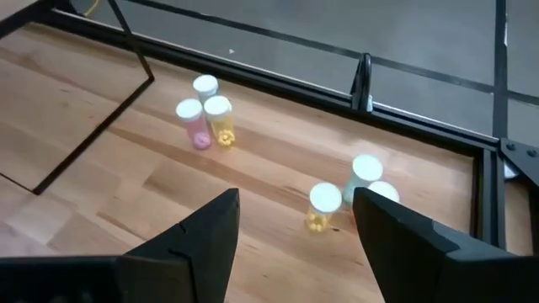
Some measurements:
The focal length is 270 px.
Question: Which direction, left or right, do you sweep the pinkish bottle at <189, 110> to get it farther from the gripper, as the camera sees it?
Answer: left

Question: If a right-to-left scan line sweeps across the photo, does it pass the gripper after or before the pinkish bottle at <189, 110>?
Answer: before

